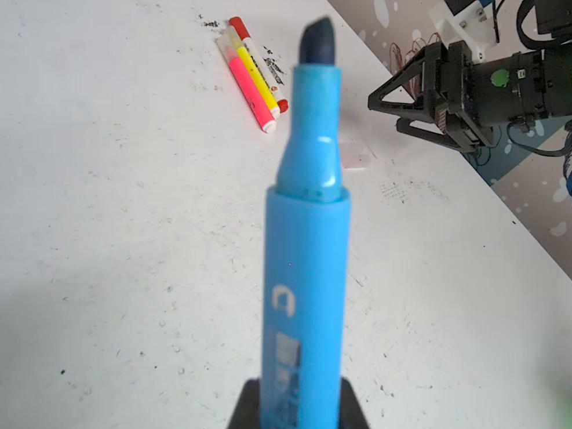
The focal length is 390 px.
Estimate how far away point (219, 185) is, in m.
0.333
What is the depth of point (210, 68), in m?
0.427
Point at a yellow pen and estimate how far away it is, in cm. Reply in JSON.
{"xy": [236, 42], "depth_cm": 46.1}
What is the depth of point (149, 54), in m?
0.388
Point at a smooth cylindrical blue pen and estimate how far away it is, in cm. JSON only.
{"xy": [310, 199], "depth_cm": 6.1}
